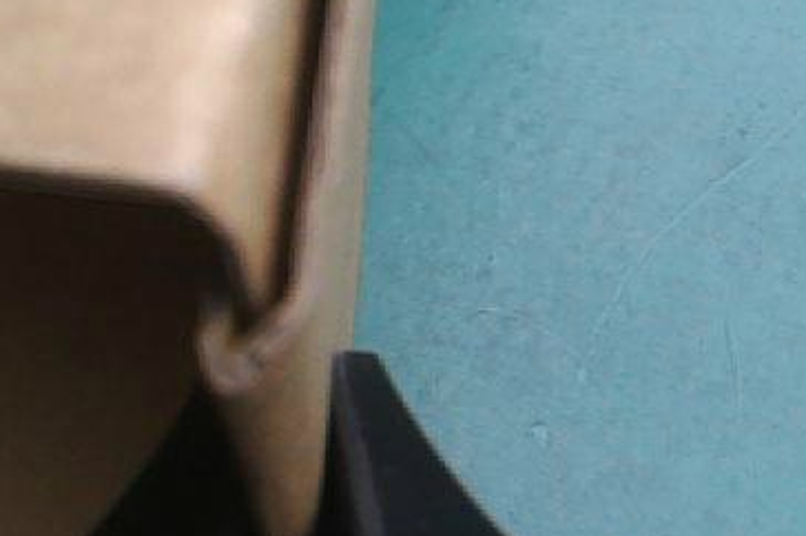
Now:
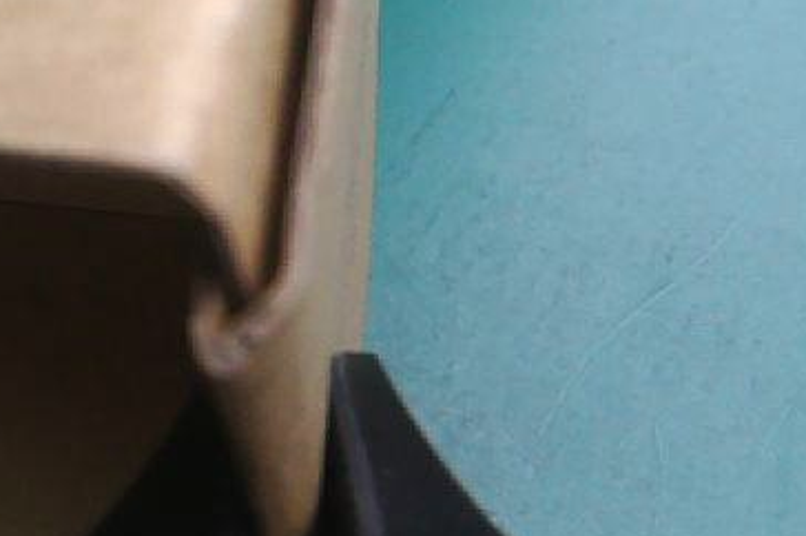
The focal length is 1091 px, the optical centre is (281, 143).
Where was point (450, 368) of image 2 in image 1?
[490, 262]
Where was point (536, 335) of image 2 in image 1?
[589, 223]
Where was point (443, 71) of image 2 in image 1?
out of view
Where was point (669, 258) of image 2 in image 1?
[743, 131]
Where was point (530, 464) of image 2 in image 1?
[583, 367]
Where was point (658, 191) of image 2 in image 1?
[730, 56]
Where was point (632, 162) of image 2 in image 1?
[698, 24]
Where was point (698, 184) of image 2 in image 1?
[776, 47]
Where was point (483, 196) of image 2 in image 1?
[526, 67]
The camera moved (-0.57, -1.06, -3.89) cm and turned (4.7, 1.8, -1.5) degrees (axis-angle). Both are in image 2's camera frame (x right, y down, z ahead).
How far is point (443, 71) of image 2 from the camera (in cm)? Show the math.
Match in image 1: out of view, so can't triangulate
Depth ≈ 35.0 cm
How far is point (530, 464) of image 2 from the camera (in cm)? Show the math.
Match in image 1: (583, 367)
Lens distortion: small
With the camera's turn undone = (583, 367) rotated by (-4.7, -1.8, 1.5) degrees = (545, 467)
Parallax in x = 545 − 530 = 15 px
Pixels from centre = 545 − 281 = 264 px
Depth = (focal length × move right − pixels from centre × move ahead) / parallax = (1091 × (-0.57) − 264 × (-3.89)) / 15 = (-621.87 − (-1026.96)) / 15 = 405.09 / 15 = 27.0 cm
